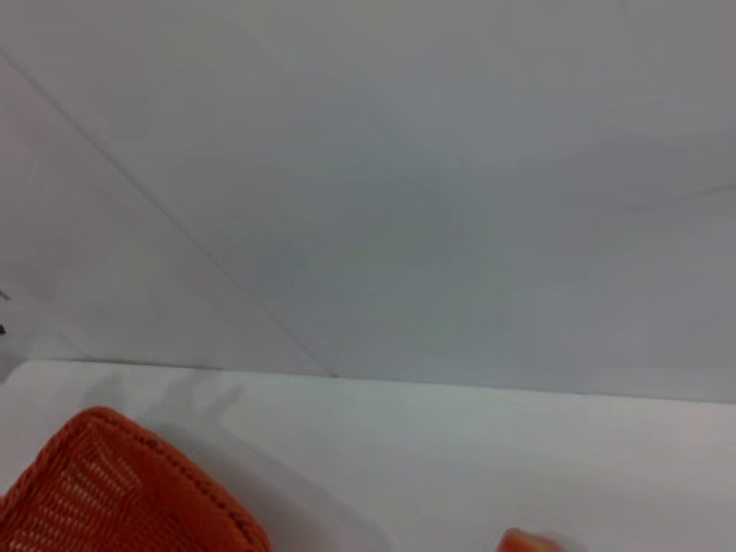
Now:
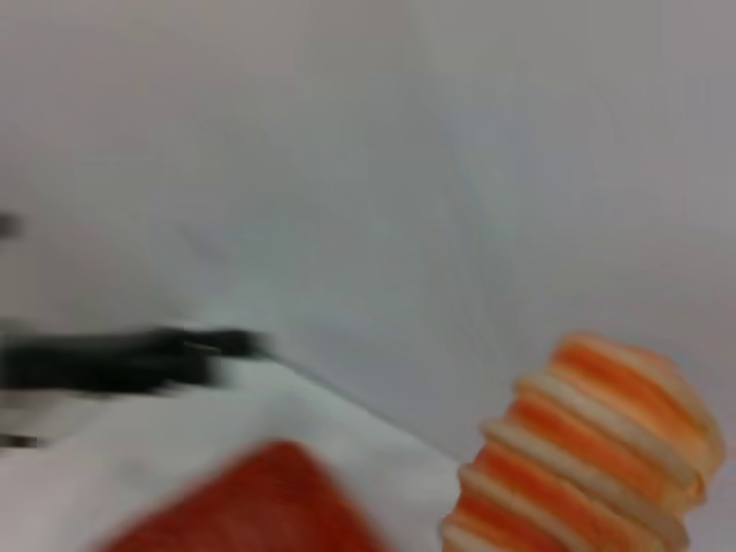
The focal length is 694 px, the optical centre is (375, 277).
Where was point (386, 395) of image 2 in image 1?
[190, 342]
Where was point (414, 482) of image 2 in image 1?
[236, 399]
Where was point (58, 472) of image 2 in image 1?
out of view
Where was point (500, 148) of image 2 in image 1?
[116, 125]
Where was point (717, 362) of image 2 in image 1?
[308, 215]
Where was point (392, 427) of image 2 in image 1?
[213, 367]
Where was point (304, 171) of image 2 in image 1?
[22, 191]
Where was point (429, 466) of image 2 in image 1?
[245, 382]
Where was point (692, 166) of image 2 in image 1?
[206, 98]
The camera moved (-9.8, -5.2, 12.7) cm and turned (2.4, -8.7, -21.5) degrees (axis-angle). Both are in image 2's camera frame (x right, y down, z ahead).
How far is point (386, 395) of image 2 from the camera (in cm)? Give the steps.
In image 1: (190, 342)
Lens distortion: small
With the camera's turn undone = (190, 342) rotated by (-2.4, 8.7, 21.5) degrees = (281, 317)
Disparity in x = 281 - 386 = -105 px
Pixels from centre = 281 - 375 = -94 px
Depth = (focal length * move right - pixels from centre * move ahead) / disparity = (694 * (-9.8) - (-94) * 12.7) / (-105) = (-6801.2 - (-1193.8)) / (-105) = -5607.4 / (-105) = 53.4 cm
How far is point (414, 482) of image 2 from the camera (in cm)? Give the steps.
In image 1: (236, 399)
Lens distortion: small
With the camera's turn undone = (236, 399) rotated by (-2.4, 8.7, 21.5) degrees = (301, 386)
Disparity in x = 301 - 414 = -113 px
Pixels from centre = 301 - 375 = -74 px
Depth = (focal length * move right - pixels from centre * move ahead) / disparity = (694 * (-9.8) - (-74) * 12.7) / (-113) = (-6801.2 - (-939.8)) / (-113) = -5861.4 / (-113) = 51.9 cm
